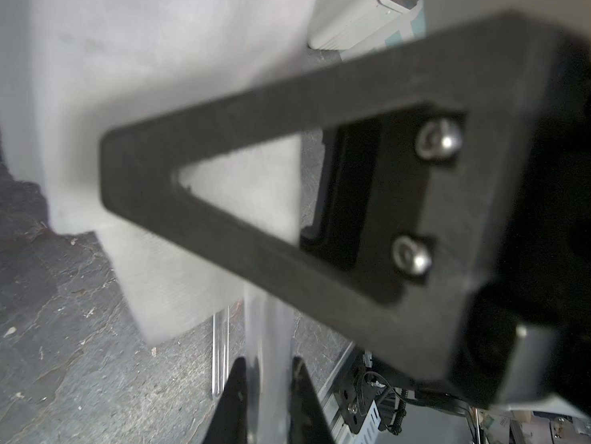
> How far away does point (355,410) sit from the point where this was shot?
35.9 centimeters.
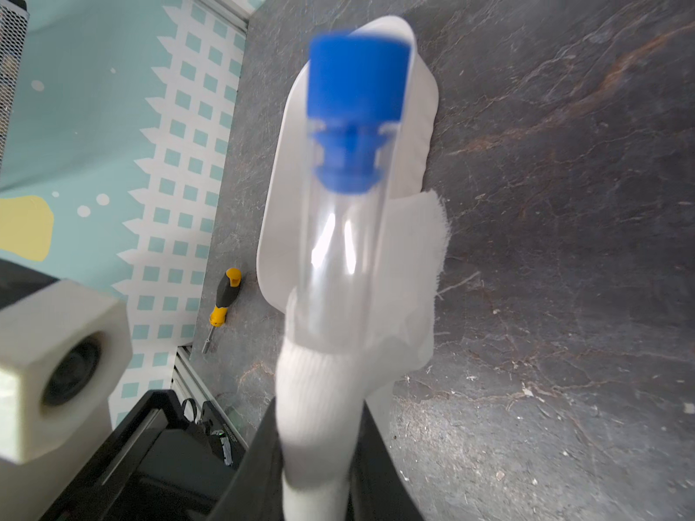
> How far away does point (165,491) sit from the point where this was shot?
10.1 centimeters.
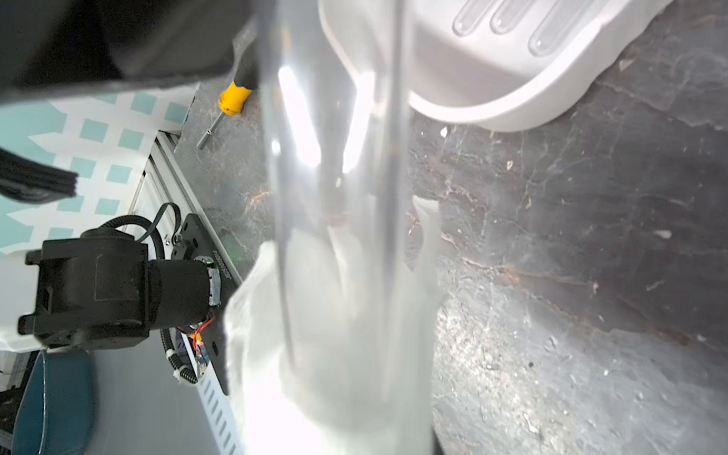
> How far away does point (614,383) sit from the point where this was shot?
17.3 centimeters.
